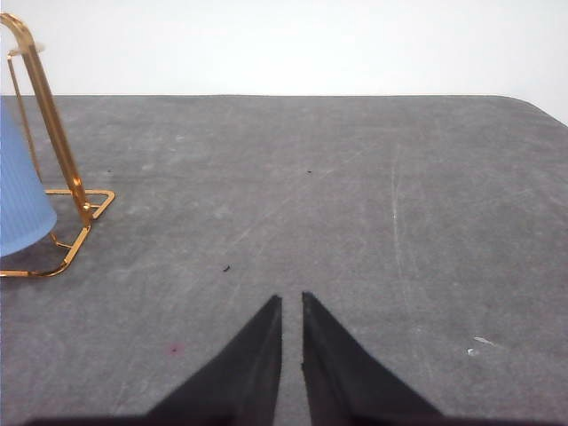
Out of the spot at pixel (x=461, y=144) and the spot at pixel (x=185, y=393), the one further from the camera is the spot at pixel (x=461, y=144).
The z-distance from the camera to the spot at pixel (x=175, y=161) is 47 cm.
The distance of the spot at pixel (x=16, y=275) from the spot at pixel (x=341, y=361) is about 31 cm.
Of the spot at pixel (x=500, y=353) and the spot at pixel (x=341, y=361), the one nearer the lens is the spot at pixel (x=341, y=361).
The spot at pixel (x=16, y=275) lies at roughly 30 cm from the camera.
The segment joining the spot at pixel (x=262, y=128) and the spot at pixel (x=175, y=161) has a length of 14 cm.
